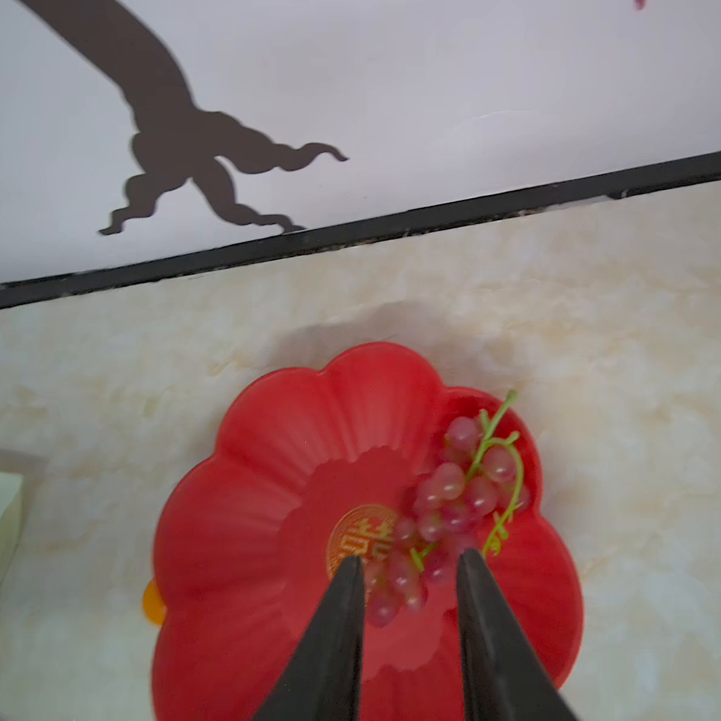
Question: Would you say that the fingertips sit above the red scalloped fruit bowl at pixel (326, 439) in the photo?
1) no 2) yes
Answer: 1)

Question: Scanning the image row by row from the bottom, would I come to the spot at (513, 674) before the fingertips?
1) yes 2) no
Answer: 1)

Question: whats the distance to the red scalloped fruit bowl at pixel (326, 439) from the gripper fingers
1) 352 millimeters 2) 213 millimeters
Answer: 2)

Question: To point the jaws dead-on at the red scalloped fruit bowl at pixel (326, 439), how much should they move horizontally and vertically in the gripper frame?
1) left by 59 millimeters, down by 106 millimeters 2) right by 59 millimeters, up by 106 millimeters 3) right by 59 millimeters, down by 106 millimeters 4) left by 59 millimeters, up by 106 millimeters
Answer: 1)

